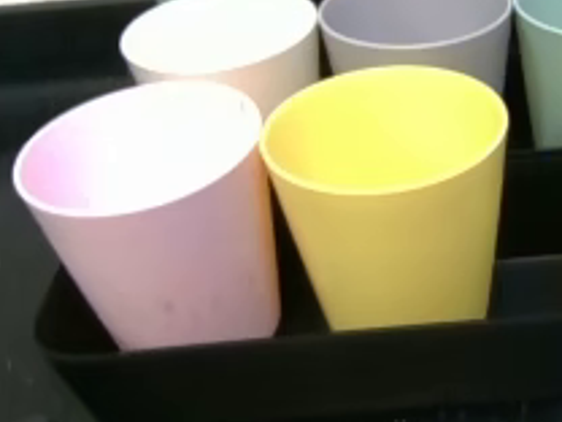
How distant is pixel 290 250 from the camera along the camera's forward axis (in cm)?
31.3

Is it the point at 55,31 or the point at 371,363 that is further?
the point at 55,31

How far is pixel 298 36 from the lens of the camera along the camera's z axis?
326 mm

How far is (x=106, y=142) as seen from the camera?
1.012 feet

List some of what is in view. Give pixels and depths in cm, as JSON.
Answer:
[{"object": "tray", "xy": [466, 339], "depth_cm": 26.0}]

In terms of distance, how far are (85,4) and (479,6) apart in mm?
249

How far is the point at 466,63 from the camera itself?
314mm

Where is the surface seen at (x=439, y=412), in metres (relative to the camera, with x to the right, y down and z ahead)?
(0.053, 0.066, 0.284)

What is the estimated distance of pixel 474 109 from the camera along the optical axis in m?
0.27

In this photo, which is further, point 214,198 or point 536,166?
point 536,166

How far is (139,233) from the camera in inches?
10.27

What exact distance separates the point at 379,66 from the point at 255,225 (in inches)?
2.62

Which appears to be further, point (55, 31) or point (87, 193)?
point (55, 31)

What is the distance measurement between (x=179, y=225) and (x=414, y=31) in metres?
0.15

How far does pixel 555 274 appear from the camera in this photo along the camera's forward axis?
0.32m

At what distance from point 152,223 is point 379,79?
89 millimetres

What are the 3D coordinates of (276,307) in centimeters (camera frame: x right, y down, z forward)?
(0.0, 3.3, 31.0)

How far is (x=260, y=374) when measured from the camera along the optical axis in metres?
0.28
